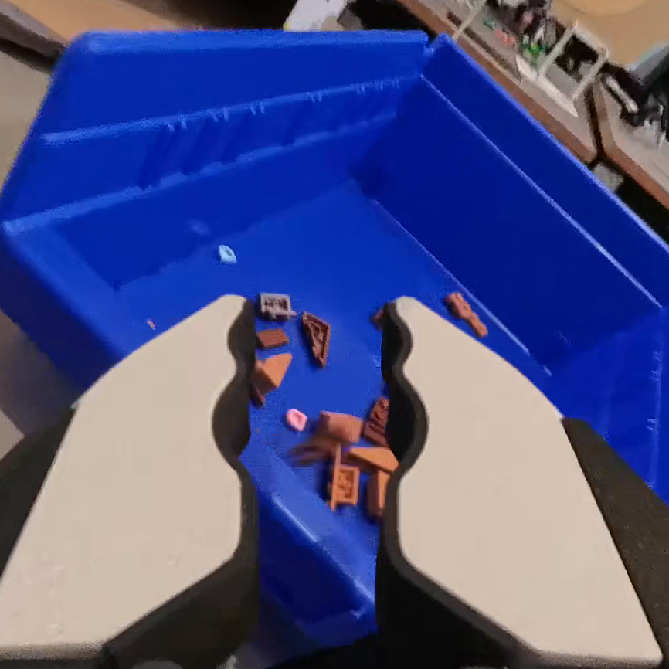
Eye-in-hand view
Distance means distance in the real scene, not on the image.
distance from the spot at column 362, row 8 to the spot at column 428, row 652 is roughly 180.9 centimetres
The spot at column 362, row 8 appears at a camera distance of 165.0 centimetres.
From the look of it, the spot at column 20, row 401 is 19.1 centimetres from the camera.
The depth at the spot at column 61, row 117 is 15.3 centimetres.
